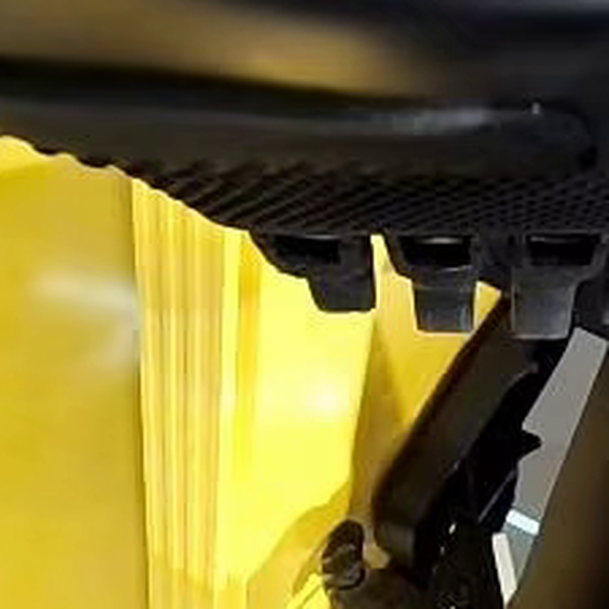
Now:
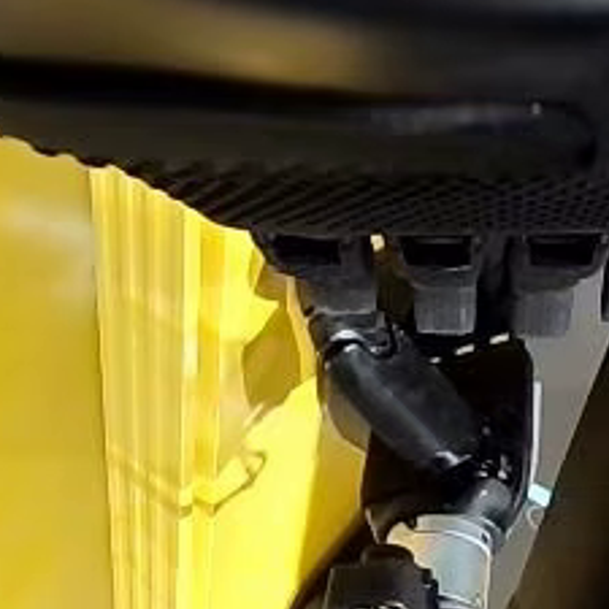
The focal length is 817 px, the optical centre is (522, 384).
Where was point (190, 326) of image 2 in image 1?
[227, 415]
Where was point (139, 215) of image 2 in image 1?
[181, 318]
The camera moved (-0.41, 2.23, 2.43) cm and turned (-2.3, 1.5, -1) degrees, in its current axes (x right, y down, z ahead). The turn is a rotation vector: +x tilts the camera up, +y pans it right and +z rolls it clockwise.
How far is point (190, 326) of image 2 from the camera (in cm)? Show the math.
Match in image 1: (227, 415)
Lens distortion: small
Without the rotation = (227, 415) rotated by (2.3, -1.5, 1) degrees = (203, 377)
Shift in y = 377 − 326 = 51 px
Pixels from centre = 377 − 384 = -7 px
Depth = (focal length × move down − pixels from centre × move ahead) ÷ shift = (817 × 2.23 − (-7) × 2.43) ÷ 51 = (1821.91 − (-17.01)) ÷ 51 = 1838.92 ÷ 51 = 36.1 cm
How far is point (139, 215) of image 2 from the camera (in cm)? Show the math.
Match in image 1: (181, 318)
Lens distortion: small
Without the rotation = (181, 318) rotated by (2.3, -1.5, 1) degrees = (156, 278)
Shift in y = 278 − 215 = 63 px
Pixels from centre = 278 − 384 = -106 px
Depth = (focal length × move down − pixels from centre × move ahead) ÷ shift = (817 × 2.23 − (-106) × 2.43) ÷ 63 = (1821.91 − (-257.58)) ÷ 63 = 2079.49 ÷ 63 = 33.0 cm
